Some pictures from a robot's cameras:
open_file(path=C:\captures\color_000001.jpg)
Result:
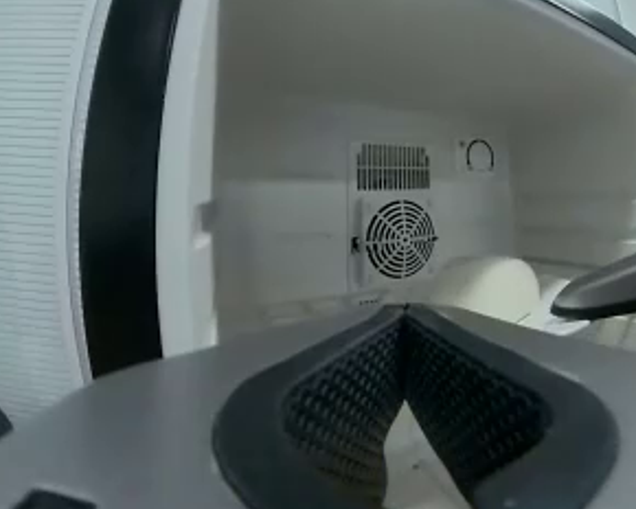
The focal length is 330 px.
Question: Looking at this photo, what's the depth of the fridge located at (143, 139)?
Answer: 3.3 inches

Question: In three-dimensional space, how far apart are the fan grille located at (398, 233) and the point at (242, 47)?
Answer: 8.9 inches

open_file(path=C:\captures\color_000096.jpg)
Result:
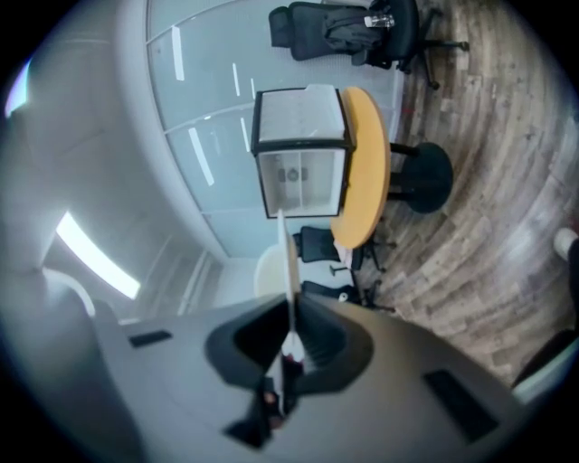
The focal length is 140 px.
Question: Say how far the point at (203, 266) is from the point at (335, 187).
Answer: 98.0 inches

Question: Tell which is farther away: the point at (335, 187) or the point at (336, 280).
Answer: the point at (336, 280)

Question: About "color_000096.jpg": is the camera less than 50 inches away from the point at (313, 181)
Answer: yes

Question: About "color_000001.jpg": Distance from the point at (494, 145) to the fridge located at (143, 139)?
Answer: 15.4 inches

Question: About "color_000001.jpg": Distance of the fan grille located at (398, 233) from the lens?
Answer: 12.9 inches

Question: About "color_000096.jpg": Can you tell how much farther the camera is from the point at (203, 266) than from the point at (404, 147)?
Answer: 54.0 inches

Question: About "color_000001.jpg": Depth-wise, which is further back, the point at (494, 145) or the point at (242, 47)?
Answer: the point at (494, 145)

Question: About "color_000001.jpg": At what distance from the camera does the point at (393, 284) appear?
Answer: 13.1 inches

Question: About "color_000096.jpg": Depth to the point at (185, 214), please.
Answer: 67.8 inches

